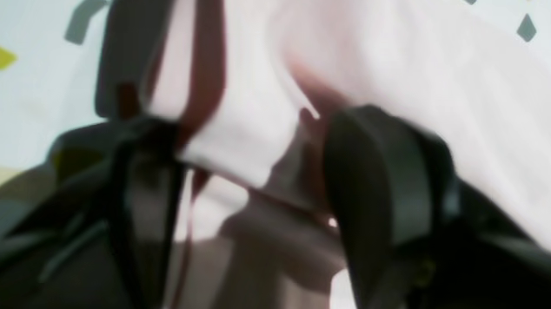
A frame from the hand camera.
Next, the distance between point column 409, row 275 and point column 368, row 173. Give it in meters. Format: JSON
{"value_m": 0.020}
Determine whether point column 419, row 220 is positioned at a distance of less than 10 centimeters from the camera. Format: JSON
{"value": true}
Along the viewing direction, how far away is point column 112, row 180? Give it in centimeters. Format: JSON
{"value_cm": 8.3}
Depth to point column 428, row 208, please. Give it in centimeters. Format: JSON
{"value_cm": 7.8}
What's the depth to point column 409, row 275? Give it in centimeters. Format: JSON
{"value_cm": 8.1}
